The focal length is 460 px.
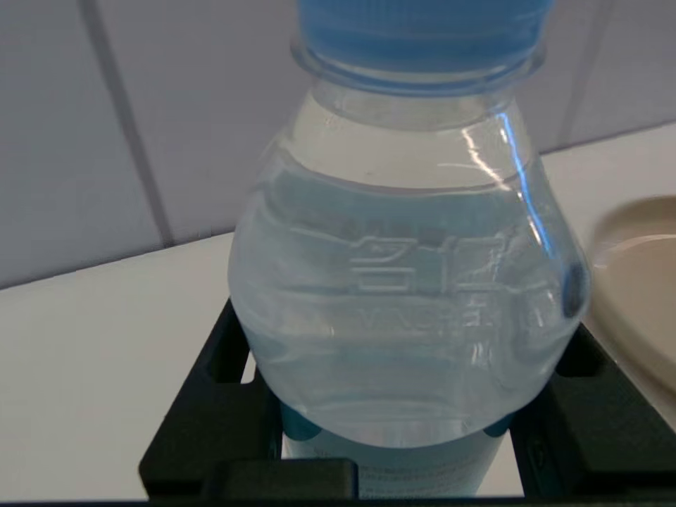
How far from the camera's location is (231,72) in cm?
31.7

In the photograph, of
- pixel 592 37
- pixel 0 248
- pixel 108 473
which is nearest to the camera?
pixel 108 473

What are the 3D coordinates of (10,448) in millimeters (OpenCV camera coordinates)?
(-176, 105, 246)

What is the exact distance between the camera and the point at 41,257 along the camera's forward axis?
0.34 metres

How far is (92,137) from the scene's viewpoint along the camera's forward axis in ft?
1.01

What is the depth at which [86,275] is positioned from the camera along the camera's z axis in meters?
0.35

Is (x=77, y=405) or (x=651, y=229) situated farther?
(x=651, y=229)

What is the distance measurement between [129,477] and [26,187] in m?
0.20

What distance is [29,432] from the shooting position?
0.25m

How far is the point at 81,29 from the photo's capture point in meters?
0.27

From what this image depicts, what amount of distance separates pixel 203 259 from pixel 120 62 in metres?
0.15

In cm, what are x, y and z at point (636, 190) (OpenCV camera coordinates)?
(29.4, -6.2, 43.5)

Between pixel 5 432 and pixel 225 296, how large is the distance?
0.480 feet

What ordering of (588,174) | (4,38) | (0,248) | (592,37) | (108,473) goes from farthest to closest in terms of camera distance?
(588,174) → (592,37) → (0,248) → (4,38) → (108,473)

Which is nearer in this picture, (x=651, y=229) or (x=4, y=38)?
(x=4, y=38)

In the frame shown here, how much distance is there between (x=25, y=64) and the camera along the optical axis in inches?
10.64

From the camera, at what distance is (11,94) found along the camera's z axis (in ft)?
0.91

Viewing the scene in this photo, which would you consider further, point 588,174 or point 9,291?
point 588,174

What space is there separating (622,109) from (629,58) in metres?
0.06

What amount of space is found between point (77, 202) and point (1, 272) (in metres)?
0.08

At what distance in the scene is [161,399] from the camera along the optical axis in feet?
0.88

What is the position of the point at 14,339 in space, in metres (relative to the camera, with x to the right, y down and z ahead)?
(-0.215, 0.057, 0.307)

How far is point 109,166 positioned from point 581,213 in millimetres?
392
